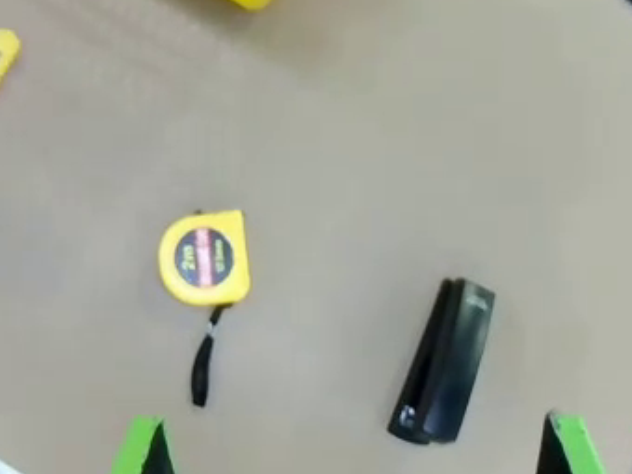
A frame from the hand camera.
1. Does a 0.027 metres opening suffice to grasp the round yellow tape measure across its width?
No.
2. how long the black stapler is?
Estimated 0.12 metres.
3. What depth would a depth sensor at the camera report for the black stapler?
Roughly 0.42 metres from the viewpoint.
